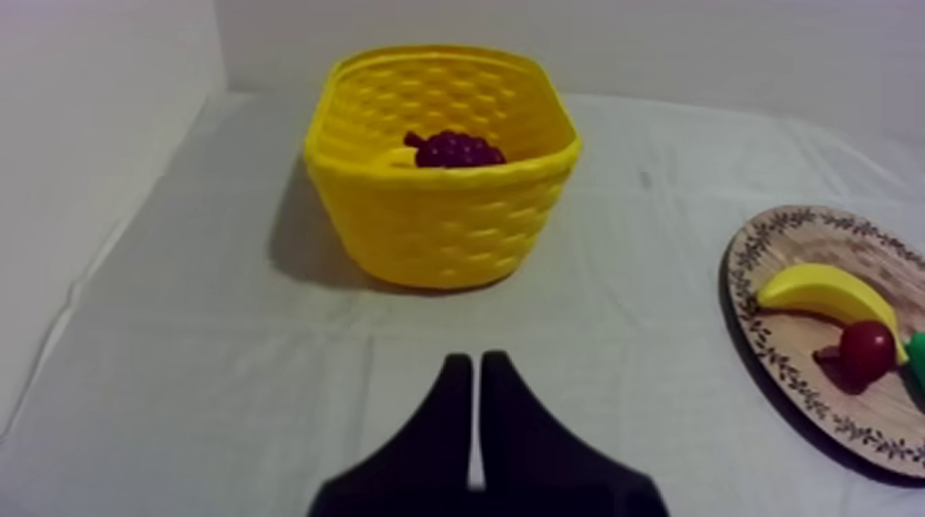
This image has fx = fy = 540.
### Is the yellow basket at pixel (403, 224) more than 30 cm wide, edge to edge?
No

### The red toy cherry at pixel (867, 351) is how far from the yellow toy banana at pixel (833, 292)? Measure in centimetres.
About 6.9 cm

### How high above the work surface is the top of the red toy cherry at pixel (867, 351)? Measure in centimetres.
About 4.8 cm

